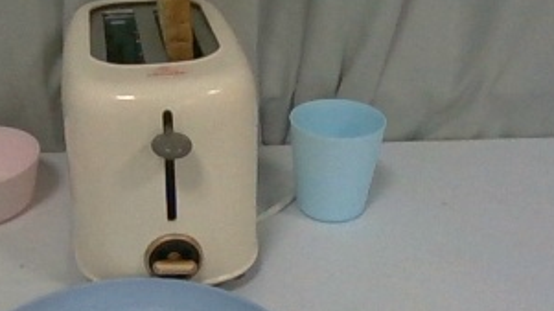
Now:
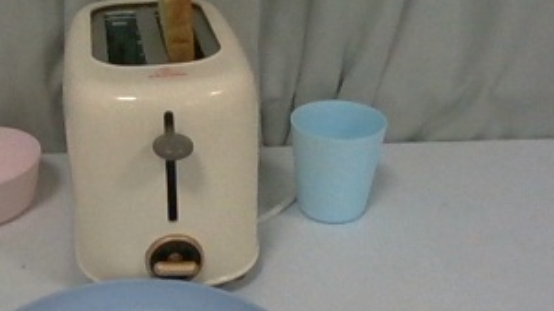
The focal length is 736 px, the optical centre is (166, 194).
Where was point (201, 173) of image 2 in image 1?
[200, 172]
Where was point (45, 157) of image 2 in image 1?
[43, 156]
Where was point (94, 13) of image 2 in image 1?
[93, 12]
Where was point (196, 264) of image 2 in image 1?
[194, 263]
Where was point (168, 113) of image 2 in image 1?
[167, 112]
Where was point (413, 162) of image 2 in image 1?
[412, 161]
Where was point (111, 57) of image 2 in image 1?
[110, 56]
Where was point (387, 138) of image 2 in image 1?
[386, 137]
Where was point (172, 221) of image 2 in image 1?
[170, 220]
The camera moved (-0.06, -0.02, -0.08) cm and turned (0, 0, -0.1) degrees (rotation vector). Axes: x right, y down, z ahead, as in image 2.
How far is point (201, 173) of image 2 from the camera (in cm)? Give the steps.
Same point in image 1: (200, 172)
Lens distortion: small
With the camera's turn undone = (200, 172) rotated by (0, 0, 0.1) degrees = (200, 172)
Disparity in x = 200 - 201 = -1 px, too small to triangulate
Depth by eye ~ 47.6 cm
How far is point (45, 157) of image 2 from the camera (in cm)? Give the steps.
Same point in image 1: (43, 156)
Lens distortion: small
With the camera's turn undone = (43, 156) rotated by (0, 0, 0.1) degrees = (43, 156)
Disparity in x = 43 - 45 = -2 px, too small to triangulate
Depth by eye ~ 72.3 cm
